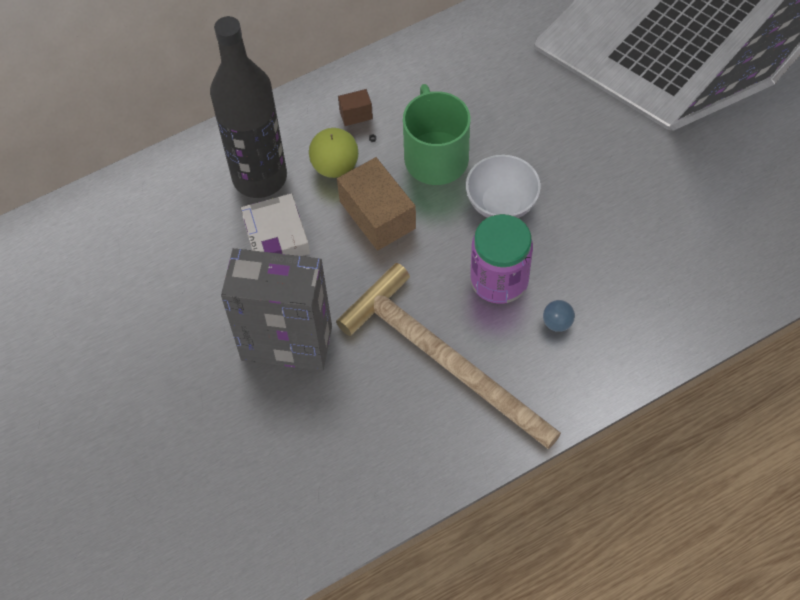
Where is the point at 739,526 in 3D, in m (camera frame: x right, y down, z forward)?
(0.649, 0.433, 2.428)

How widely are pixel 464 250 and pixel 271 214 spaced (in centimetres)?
25.6

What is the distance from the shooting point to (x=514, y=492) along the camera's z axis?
8.113ft

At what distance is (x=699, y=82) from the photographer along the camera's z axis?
1.76 m

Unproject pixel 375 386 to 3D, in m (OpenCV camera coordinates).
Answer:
(-0.030, 0.107, 1.567)

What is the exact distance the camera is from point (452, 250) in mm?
1658

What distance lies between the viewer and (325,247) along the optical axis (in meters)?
1.67

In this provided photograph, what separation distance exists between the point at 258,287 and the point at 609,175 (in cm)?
53.8

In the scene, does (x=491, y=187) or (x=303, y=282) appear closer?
(x=303, y=282)

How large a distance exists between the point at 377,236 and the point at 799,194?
1.853 feet

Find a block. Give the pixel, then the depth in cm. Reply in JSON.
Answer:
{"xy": [355, 107], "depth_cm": 172.8}

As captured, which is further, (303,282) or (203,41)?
(203,41)

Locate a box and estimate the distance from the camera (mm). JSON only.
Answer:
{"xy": [377, 203], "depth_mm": 1628}

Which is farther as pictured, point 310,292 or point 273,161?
point 273,161

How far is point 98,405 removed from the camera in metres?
1.56

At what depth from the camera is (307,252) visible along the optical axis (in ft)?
5.43

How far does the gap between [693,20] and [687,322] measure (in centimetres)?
48.5

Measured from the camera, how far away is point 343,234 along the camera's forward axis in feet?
5.49

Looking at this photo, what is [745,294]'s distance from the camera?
1.61m
